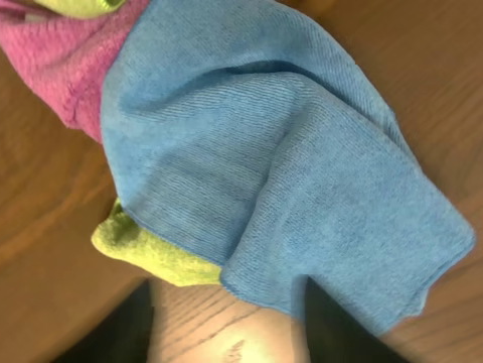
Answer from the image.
How much left-right adjustment before the fingers are lined up with the sky-blue cloth @ (268, 174)?
[1] right: 2.9 cm
[2] left: 2.9 cm
Answer:
[1] right: 2.9 cm
What's the along-axis gap between the gripper tips and the lime-green cloth @ (122, 241)?
[1] 4.2 cm
[2] 9.5 cm
[3] 6.3 cm
[4] 14.3 cm
Answer:
[4] 14.3 cm
Please say if the lime-green cloth @ (122, 241) is on the left or right of the tool.
[1] right
[2] left
Answer:
[2] left
